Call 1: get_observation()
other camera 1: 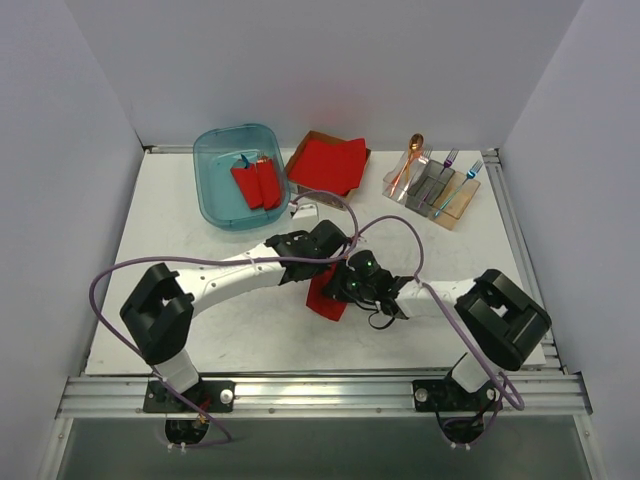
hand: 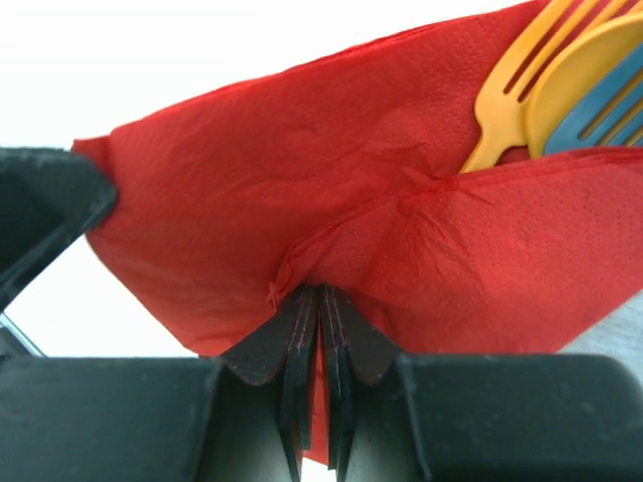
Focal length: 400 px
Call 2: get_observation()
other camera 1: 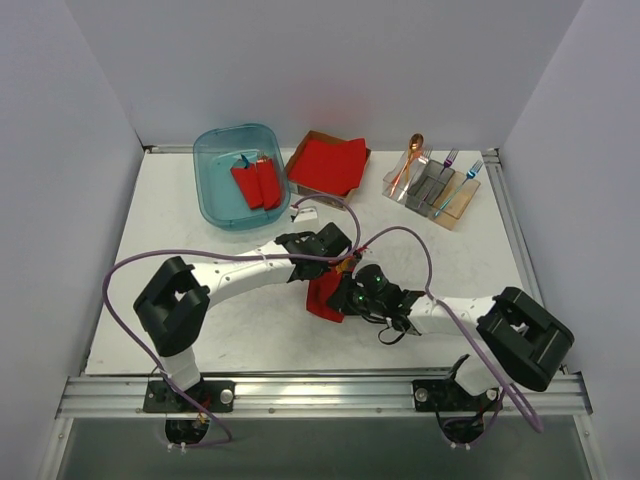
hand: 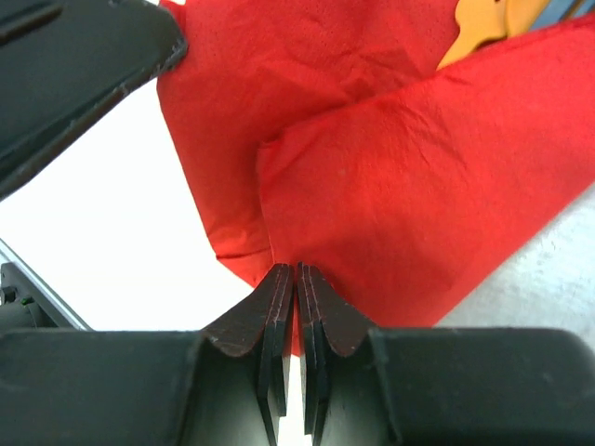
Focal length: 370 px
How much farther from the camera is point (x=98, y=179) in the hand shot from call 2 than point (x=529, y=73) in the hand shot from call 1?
18.5 centimeters
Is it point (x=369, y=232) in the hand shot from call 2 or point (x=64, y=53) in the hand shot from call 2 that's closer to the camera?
point (x=64, y=53) in the hand shot from call 2
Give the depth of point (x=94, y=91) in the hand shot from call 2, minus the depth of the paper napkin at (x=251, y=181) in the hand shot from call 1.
-2.1 centimeters
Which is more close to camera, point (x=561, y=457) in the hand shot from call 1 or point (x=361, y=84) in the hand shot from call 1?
point (x=561, y=457) in the hand shot from call 1
